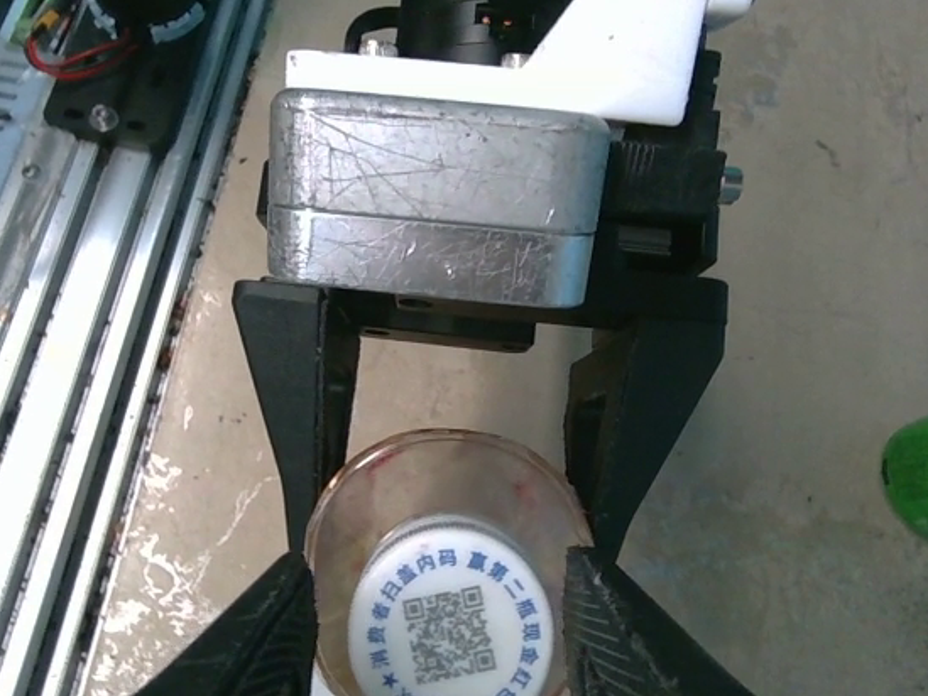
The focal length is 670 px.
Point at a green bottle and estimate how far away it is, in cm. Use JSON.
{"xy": [927, 455], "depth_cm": 33.2}
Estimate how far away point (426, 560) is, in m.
0.09
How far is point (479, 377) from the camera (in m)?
0.36
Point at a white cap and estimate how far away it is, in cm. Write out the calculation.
Pixel: (450, 630)
Edges: (350, 613), (552, 646)
Size in the image = sqrt((552 - 350)**2 + (646 - 613)**2) = 205 px
True size ~ 2.9 cm
Depth = focal length * true size / size in the image = 670 * 2.9 / 205 = 9.5 cm
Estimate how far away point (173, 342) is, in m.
0.35
